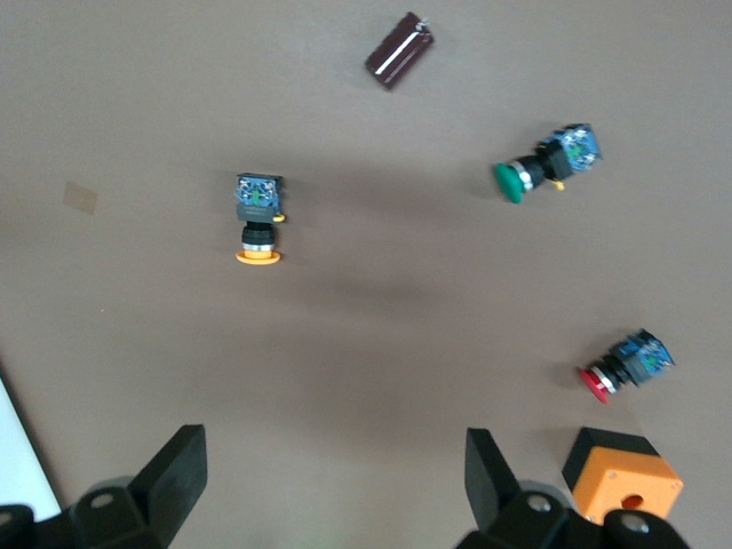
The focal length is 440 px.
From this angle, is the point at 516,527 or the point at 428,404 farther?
the point at 428,404

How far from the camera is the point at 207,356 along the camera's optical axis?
1.536 ft

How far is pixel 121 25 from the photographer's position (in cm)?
36.1

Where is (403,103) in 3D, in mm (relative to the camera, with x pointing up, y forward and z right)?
(147, 374, 29)

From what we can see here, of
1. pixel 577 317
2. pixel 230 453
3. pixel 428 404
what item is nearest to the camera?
pixel 577 317

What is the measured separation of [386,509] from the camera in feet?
1.760

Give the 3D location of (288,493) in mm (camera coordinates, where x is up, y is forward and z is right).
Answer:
(-263, 532, -97)

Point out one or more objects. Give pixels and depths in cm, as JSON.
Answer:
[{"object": "red button", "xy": [623, 366], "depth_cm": 43.0}, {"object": "orange box", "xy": [623, 482], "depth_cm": 42.8}]

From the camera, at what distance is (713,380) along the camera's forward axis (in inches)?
18.04

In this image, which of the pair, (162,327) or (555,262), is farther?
(162,327)

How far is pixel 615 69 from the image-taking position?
35.9 centimetres

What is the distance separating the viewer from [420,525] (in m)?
0.545

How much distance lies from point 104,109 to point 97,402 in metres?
0.317

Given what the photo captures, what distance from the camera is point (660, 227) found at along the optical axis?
404 millimetres

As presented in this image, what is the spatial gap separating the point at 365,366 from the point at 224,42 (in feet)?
1.072

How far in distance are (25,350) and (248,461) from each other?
0.271 m

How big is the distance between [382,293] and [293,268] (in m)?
0.090

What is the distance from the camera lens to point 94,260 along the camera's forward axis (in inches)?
17.09
